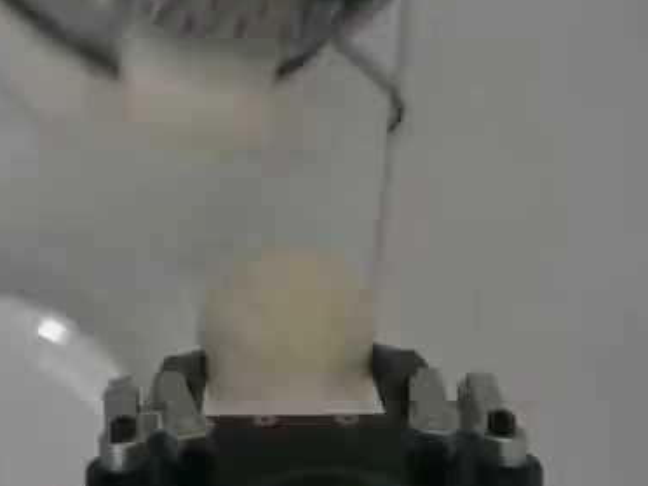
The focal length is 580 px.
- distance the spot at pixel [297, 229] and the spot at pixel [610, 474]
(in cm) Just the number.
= 53.7
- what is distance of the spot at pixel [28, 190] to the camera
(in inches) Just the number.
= 16.6
